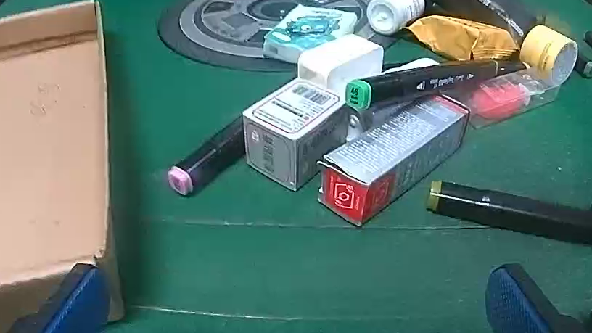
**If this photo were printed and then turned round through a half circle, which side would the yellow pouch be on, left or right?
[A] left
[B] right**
[A]

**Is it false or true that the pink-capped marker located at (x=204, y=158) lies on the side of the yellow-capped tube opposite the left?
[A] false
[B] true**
[A]

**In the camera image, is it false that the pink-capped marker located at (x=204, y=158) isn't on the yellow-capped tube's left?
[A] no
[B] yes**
[B]

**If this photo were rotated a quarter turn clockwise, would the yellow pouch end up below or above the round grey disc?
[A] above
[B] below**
[B]

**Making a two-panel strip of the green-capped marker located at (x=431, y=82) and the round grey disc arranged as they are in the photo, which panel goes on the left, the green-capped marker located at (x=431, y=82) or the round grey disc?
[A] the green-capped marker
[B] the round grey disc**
[B]

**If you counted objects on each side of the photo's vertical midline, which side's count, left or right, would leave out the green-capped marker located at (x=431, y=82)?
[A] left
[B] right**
[A]

